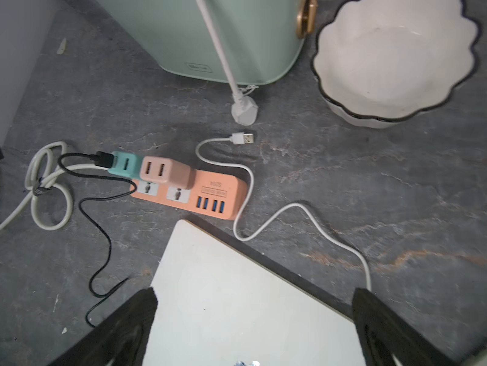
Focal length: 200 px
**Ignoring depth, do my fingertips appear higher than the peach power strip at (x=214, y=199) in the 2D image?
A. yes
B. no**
B

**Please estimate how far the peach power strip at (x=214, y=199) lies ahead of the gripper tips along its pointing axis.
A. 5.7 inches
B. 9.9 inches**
A

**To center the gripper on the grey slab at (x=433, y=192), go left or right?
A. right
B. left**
A

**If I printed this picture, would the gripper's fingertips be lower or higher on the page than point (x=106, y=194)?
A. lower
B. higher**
A

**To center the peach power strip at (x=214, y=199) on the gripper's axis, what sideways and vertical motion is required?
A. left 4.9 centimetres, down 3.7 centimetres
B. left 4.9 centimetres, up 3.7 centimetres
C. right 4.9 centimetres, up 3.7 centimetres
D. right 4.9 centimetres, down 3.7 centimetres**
A

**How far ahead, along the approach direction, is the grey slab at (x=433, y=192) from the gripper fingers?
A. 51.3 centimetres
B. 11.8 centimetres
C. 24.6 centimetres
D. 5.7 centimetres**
B

